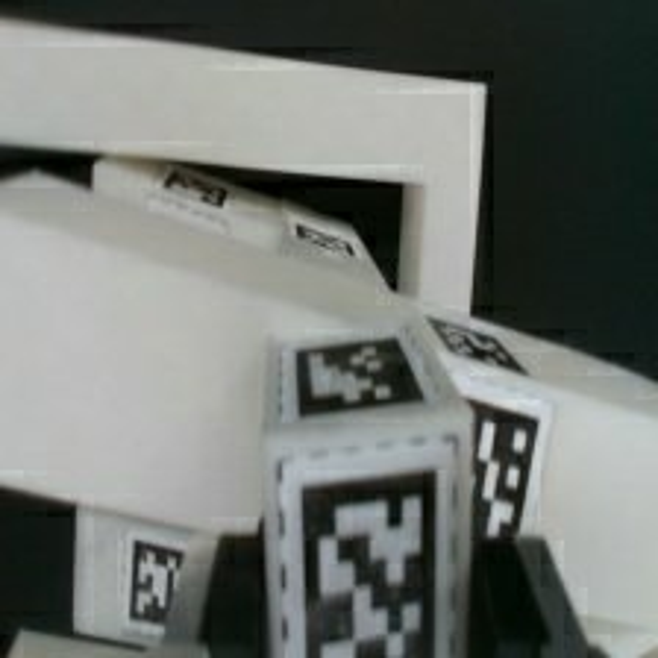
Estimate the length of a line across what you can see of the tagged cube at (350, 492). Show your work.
Physical span ≈ 3.0 cm
Opposite edges: (268, 492), (468, 492)
Span in pixels = 468 - 268 = 200 px
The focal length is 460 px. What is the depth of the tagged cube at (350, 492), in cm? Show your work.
Depth = focal length · physical span / span in pixels = 460 · 3.0 / 200 = 6.9 cm
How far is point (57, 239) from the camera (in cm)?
9.1
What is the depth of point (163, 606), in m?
0.191
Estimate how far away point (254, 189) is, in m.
0.188
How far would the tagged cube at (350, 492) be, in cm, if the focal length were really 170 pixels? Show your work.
Depth = focal length · physical span / span in pixels = 170 · 3.0 / 200 = 2.5 cm
